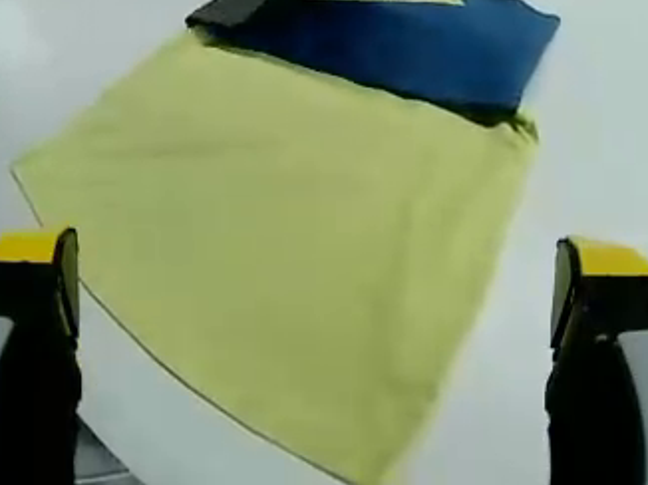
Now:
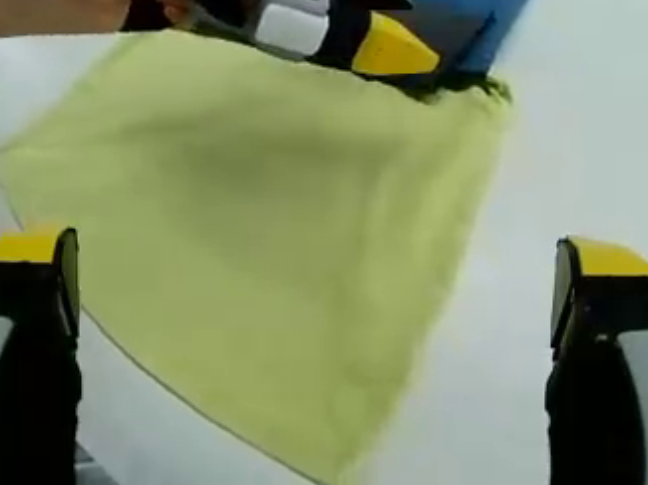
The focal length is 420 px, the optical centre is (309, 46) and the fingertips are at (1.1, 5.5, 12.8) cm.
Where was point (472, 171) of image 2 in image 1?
[500, 200]
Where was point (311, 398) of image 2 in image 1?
[346, 406]
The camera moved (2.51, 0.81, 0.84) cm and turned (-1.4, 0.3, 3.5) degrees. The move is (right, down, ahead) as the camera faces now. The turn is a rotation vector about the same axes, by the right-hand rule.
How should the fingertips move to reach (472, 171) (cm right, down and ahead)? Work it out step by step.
Same point in image 1: (500, 200)
Lens distortion: too large to triangulate
Estimated depth ~ 20.9 cm
Right of the camera ~ 8.8 cm
Down from the camera ~ 6.8 cm
Offset = (right, down, depth) - fingertips = (8.8, 6.8, 20.9) - (1.1, 5.5, 12.8) = (7.7, 1.3, 8.1) cm
Would closing now pinch that exact spot? no
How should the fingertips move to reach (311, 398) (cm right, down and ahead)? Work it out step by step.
Same point in image 1: (346, 406)
Lens distortion: too large to triangulate
Estimated depth ~ 13.2 cm
Right of the camera ~ 0.1 cm
Down from the camera ~ 15.0 cm
Offset = (right, down, depth) - fingertips = (0.1, 15.0, 13.2) - (1.1, 5.5, 12.8) = (-1.0, 9.5, 0.4) cm
Would closing now pinch that exact spot? no
